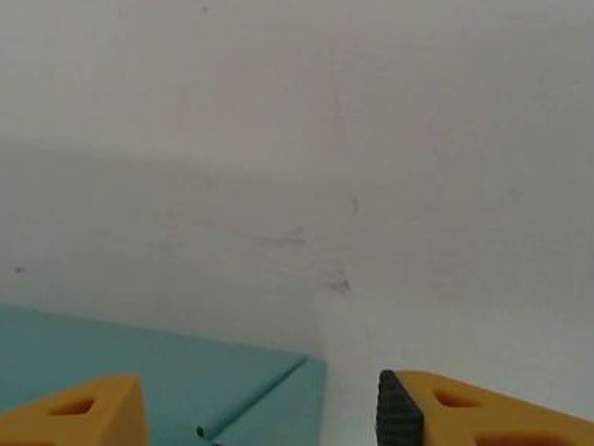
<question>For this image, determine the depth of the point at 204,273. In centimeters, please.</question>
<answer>It's roughly 21.8 centimeters from the lens.</answer>
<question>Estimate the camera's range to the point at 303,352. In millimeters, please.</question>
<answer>Its depth is about 207 millimeters.</answer>
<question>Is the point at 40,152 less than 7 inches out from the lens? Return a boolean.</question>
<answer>False</answer>
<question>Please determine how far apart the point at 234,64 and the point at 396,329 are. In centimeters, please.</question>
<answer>About 11.3 centimeters, straight-line.</answer>
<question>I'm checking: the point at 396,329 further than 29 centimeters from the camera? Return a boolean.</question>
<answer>False</answer>
